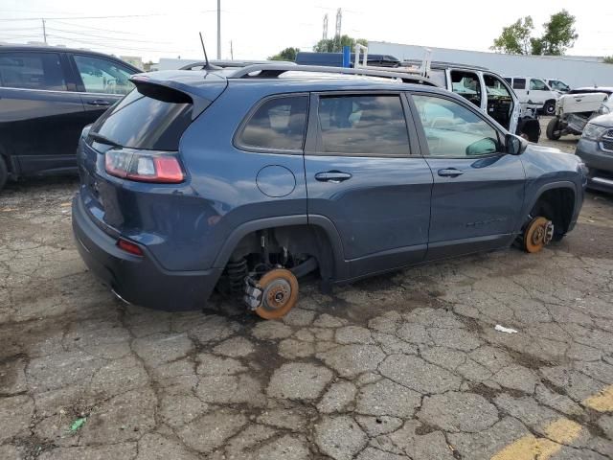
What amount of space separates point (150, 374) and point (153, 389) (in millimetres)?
142

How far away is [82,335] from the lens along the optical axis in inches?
118

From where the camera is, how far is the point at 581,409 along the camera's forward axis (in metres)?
2.59

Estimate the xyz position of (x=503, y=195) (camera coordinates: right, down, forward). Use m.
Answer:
(1.65, -0.29, 4.03)

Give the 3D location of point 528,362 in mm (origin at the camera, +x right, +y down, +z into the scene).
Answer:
(1378, 825, 2988)

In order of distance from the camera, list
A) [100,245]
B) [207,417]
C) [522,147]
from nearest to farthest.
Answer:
[207,417] < [100,245] < [522,147]

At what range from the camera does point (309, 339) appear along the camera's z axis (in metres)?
3.10

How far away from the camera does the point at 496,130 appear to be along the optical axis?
158 inches

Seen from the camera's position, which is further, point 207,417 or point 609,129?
point 609,129

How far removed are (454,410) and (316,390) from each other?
0.73 meters

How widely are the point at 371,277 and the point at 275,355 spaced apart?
1.33 meters

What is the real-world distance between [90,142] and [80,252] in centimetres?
74

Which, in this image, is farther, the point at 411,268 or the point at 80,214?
the point at 411,268

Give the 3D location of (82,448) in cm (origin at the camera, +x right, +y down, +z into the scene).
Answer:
(-99, 97, 213)

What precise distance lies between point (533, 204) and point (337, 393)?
2.83 m

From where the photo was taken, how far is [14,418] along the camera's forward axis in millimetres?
2287

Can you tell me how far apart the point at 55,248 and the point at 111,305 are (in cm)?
138

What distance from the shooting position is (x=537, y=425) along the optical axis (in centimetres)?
245

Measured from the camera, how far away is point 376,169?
327cm

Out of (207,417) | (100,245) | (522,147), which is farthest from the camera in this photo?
(522,147)

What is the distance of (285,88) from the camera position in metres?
3.00

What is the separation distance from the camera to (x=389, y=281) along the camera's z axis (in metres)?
4.01

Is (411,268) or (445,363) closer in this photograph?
(445,363)
